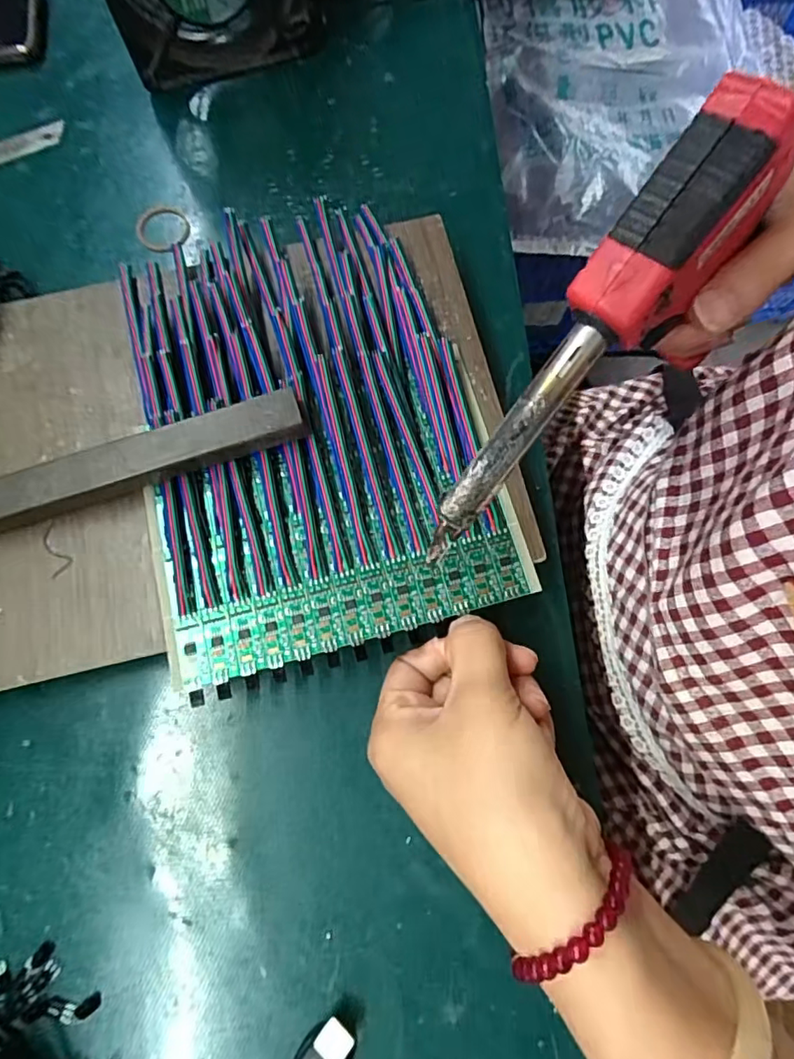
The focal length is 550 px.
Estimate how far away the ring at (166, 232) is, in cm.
33.5
